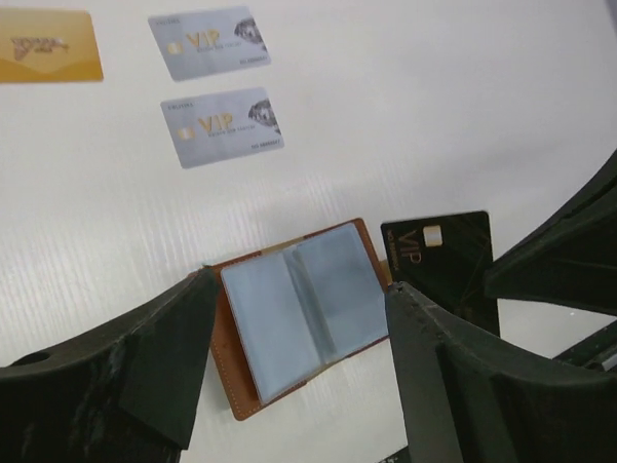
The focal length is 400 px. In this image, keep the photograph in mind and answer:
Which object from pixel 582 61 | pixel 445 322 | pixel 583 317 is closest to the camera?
pixel 445 322

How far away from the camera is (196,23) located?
1.071ft

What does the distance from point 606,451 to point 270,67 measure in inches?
13.75

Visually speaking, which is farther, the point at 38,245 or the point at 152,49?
the point at 152,49

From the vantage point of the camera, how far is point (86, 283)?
0.861 ft

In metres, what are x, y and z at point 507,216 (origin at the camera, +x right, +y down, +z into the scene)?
(0.209, -0.016, 0.415)

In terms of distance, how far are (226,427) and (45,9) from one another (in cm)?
31.8

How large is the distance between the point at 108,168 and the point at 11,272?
0.289 ft

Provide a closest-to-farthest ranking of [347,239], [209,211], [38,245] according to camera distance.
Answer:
[38,245]
[209,211]
[347,239]

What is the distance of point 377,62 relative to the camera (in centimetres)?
38.8

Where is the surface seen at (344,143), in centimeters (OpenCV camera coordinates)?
(3.2, -7.8, 35.7)

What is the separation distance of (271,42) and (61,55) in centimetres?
16.0

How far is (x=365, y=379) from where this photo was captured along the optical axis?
322mm

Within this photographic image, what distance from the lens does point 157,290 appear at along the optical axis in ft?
0.911

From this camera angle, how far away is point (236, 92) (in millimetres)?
328

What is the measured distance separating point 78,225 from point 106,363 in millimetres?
224

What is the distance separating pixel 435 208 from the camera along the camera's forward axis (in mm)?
381

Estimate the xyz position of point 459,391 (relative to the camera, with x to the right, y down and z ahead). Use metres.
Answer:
(0.029, 0.031, 0.076)

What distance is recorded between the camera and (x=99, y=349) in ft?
0.277

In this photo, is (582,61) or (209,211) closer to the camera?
(209,211)

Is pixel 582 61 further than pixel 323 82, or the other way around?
pixel 582 61

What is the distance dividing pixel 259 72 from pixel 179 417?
0.292 m

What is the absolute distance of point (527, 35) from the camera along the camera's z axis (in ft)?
1.593
